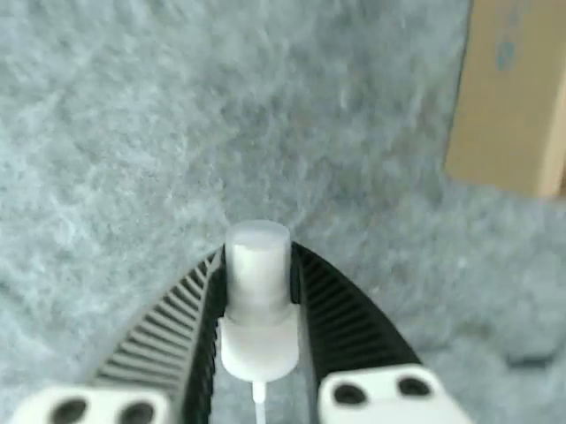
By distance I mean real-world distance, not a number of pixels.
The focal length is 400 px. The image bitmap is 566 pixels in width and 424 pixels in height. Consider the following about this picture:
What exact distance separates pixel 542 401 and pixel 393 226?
10.2 cm

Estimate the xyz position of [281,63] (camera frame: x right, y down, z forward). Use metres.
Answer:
(0.000, -0.055, 0.145)

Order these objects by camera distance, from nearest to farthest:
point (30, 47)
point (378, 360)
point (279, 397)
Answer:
point (378, 360)
point (30, 47)
point (279, 397)

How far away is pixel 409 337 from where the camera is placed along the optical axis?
16.1 centimetres

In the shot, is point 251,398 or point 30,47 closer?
point 30,47

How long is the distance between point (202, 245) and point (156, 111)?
0.052 metres

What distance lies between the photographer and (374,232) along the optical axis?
155 mm

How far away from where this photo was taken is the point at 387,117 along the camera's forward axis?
149 mm

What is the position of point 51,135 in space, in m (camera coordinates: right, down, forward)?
(-0.083, -0.029, 0.145)

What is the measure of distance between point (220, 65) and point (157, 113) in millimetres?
29

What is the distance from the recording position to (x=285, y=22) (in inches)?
5.67

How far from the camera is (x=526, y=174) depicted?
0.102 metres

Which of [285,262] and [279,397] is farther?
[279,397]

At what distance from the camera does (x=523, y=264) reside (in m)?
0.159

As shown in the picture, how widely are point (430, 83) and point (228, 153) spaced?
0.079m

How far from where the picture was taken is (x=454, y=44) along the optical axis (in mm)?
147

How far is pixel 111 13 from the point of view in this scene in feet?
0.463

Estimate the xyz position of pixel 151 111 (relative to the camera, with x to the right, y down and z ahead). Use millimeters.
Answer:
(-47, -37, 145)

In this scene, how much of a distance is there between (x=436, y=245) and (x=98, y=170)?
5.16 inches

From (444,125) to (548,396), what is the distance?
12.4cm

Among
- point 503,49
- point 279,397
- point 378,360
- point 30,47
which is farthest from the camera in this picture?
point 279,397

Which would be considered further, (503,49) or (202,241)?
(202,241)

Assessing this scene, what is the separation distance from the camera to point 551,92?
95 millimetres
